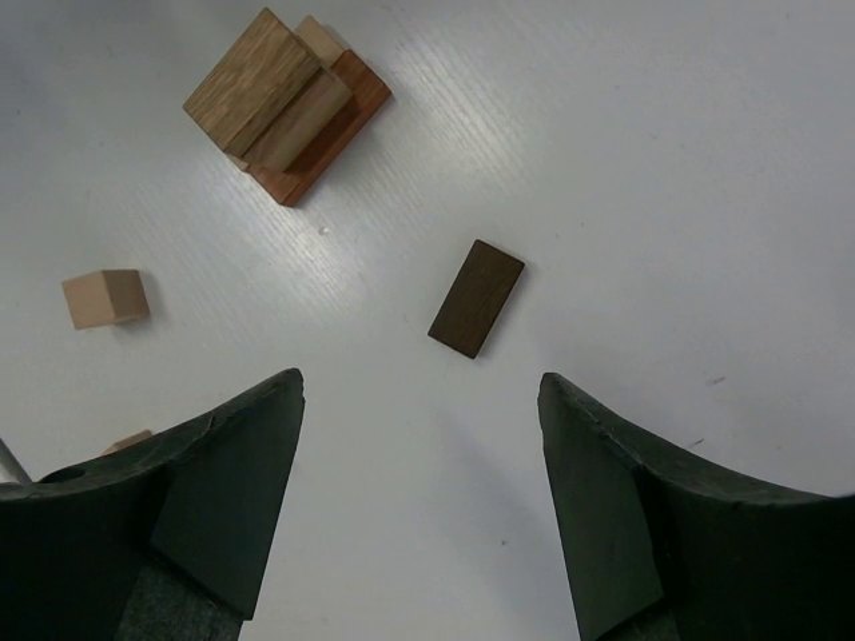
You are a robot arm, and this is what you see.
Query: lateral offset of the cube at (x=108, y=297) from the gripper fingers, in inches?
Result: left: 7.5 inches
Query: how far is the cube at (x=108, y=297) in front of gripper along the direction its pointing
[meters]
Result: 0.122 meters
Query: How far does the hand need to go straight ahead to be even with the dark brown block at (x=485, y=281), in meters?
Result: 0.115 meters
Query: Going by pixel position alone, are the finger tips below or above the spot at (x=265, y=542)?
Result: above
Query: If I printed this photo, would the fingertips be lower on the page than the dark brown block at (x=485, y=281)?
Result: yes
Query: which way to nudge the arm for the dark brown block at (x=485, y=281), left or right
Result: right
